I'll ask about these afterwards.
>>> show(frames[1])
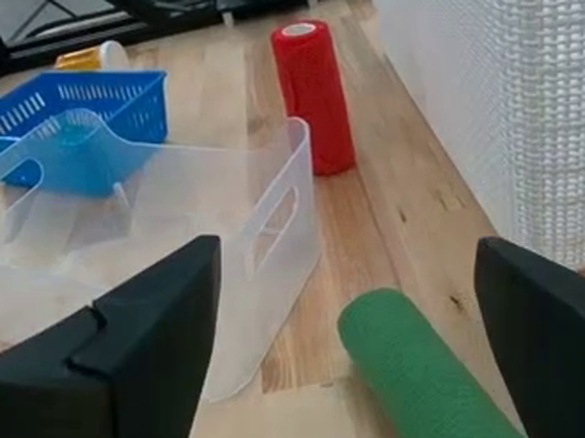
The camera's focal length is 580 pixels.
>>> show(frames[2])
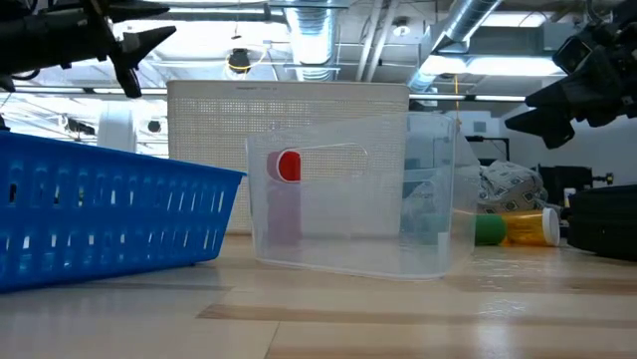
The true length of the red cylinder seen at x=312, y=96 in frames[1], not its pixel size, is 10.5 centimetres.
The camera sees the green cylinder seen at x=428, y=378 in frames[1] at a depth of 21.9 centimetres.
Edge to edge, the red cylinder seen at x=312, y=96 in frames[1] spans 3.9 centimetres.
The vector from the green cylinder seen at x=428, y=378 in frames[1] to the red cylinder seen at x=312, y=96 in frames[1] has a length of 19.9 centimetres.
